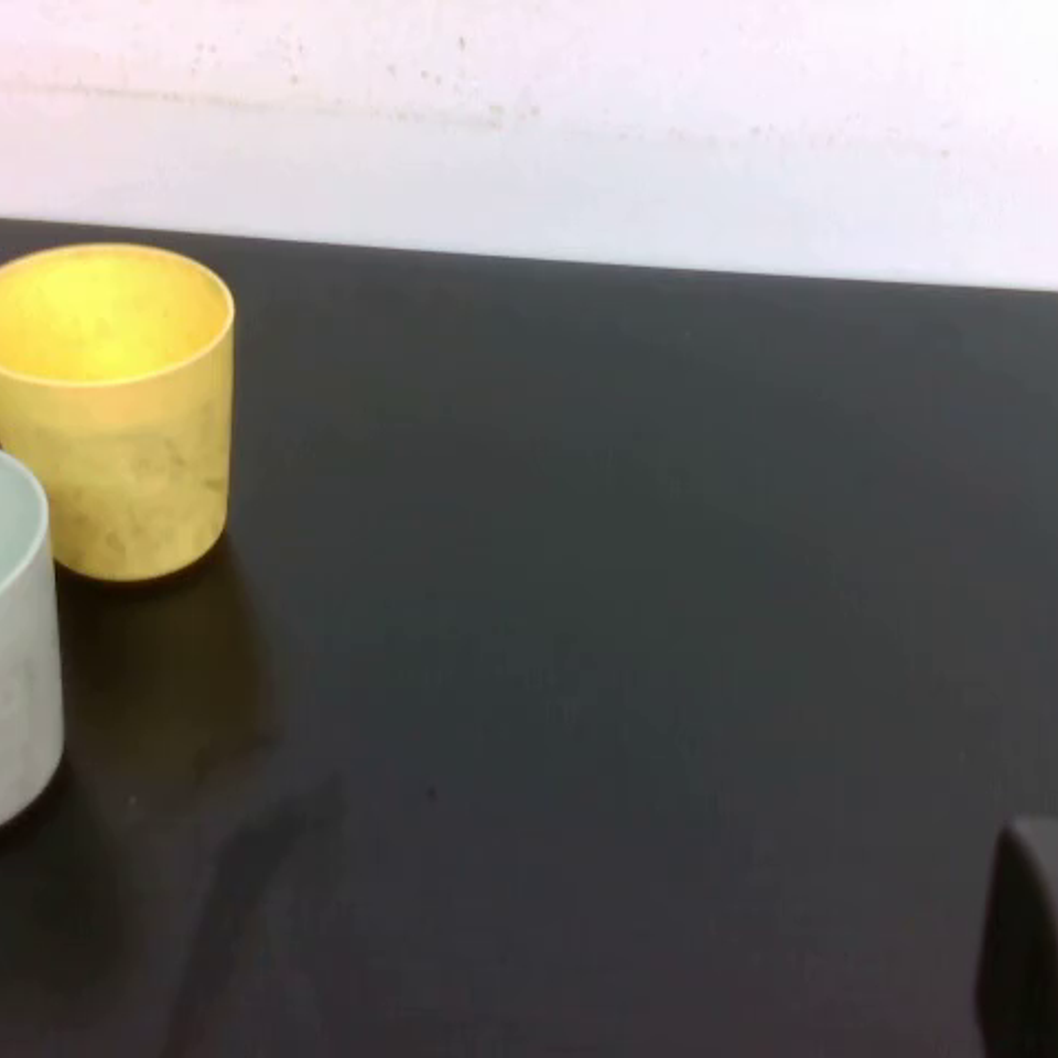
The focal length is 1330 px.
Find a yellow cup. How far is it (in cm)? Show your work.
Position in the image: (100, 347)
Edge pixels: (94, 245), (94, 576)
Apparent size = 576 − 245 = 331 px
Actual size ≈ 12.0 cm
Depth = focal length × actual size ÷ apparent size = 1330 × 12.0 ÷ 331 = 48.2 cm
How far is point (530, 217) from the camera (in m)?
0.692
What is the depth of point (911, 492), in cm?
54.6
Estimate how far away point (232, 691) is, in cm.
42.7
